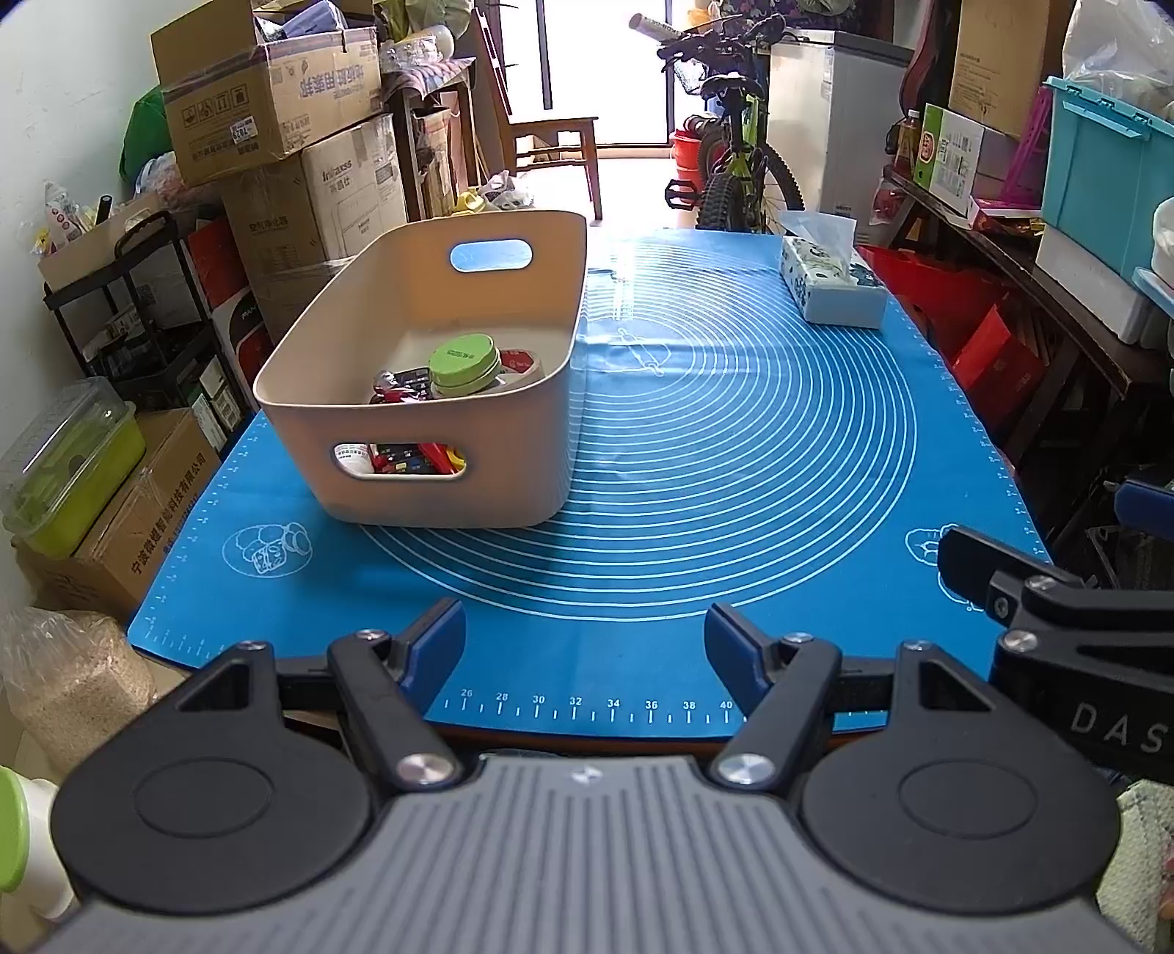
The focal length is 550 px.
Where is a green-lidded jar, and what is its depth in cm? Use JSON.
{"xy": [464, 362], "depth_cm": 35.7}
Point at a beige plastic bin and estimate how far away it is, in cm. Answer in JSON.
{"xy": [544, 412], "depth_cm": 28.4}
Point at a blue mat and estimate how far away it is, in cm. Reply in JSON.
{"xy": [734, 478], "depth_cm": 38.3}
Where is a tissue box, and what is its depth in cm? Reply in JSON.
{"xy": [830, 287], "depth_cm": 50.4}
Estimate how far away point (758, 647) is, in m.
0.103
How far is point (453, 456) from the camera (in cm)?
36.3
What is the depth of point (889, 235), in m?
1.182
